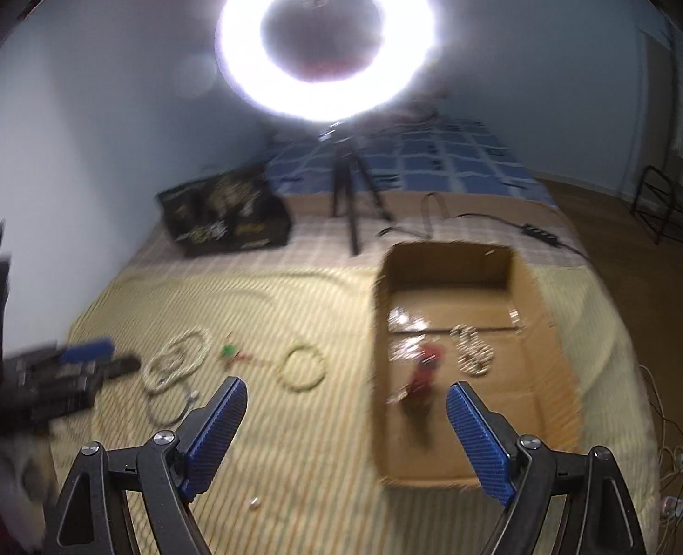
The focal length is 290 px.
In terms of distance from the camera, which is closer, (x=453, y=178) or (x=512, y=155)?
(x=453, y=178)

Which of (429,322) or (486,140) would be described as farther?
(486,140)

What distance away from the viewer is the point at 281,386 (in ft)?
0.93

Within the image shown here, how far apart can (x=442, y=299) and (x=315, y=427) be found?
0.688ft

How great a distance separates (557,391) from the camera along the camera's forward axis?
7.46 inches

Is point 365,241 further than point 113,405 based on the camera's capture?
Yes

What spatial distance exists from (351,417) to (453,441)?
10.0 cm

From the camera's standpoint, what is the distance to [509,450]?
0.209ft

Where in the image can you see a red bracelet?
(428, 369)

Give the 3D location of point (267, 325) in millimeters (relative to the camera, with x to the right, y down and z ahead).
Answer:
(-95, 61, 354)

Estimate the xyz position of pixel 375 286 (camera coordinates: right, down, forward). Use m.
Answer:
(0.034, 0.009, 0.288)

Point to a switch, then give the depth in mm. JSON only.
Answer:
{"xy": [540, 232], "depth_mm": 413}

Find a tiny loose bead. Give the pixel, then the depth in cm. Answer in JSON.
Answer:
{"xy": [254, 504], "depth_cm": 19.2}

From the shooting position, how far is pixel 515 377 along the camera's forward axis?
0.24m

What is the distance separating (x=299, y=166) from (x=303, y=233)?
42.4 cm

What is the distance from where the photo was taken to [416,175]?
0.69 m

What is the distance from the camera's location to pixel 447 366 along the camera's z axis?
272 millimetres

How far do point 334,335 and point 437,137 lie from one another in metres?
0.98

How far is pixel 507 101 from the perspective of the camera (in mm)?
1176

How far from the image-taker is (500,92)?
115.7cm
